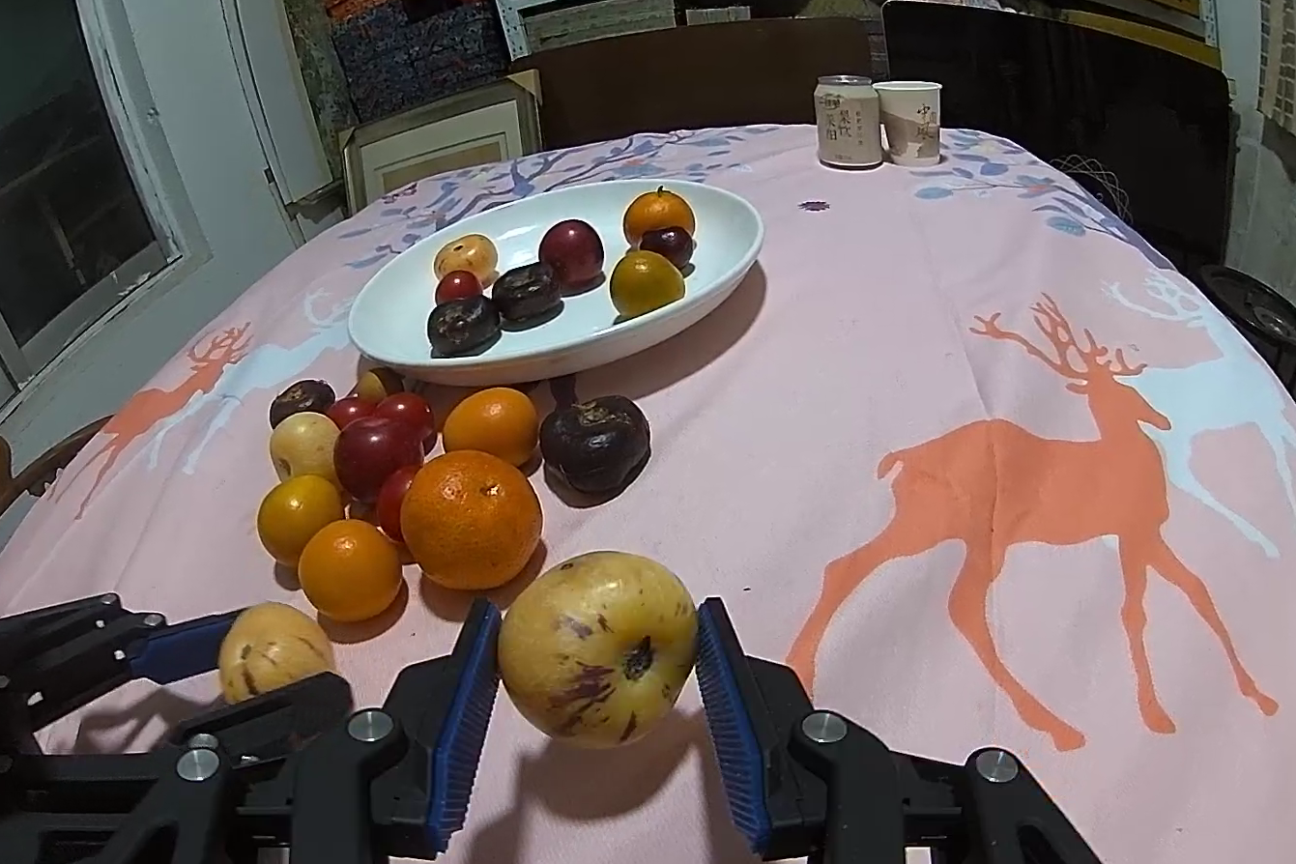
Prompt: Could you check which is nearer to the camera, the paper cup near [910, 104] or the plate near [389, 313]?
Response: the plate

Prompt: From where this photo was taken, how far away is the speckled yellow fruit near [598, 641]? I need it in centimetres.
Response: 10.4 cm

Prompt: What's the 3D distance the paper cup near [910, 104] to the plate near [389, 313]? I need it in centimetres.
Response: 50.1 cm

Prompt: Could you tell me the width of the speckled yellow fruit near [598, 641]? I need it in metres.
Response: 0.037 m

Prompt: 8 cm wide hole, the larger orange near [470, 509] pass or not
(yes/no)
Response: yes

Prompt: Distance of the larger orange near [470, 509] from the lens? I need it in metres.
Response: 0.183 m

